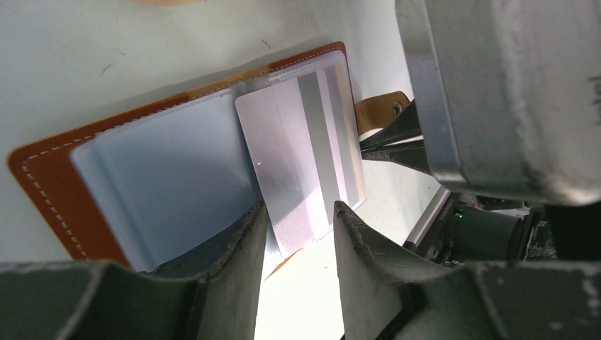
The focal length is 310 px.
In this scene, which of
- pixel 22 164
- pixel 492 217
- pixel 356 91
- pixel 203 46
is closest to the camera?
pixel 22 164

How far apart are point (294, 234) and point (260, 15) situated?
0.108 m

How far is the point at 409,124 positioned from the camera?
14.4 centimetres

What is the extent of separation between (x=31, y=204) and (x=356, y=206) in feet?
0.515

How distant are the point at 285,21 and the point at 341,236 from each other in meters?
0.108

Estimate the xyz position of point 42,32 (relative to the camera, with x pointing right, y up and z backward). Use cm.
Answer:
(-7.7, 4.1, -9.0)

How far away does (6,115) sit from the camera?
87 mm

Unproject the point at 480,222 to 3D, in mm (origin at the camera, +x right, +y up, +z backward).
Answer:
(184, -53, -311)

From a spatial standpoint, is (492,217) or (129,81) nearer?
(129,81)

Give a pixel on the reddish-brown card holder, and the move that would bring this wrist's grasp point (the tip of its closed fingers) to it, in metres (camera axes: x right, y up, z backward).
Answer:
(47,178), offset (-0.076, 0.016, 0.058)

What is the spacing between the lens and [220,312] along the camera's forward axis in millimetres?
66

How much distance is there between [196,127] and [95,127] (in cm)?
3.3

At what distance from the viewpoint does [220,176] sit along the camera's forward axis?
0.127 metres

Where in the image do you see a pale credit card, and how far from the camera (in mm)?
[298, 149], 152 mm

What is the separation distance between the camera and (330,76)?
161 mm

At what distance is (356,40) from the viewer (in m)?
0.191

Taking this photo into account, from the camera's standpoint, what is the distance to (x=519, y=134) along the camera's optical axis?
3.6 cm

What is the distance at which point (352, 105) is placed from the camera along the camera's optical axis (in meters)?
0.180

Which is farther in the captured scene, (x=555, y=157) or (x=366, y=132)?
(x=366, y=132)
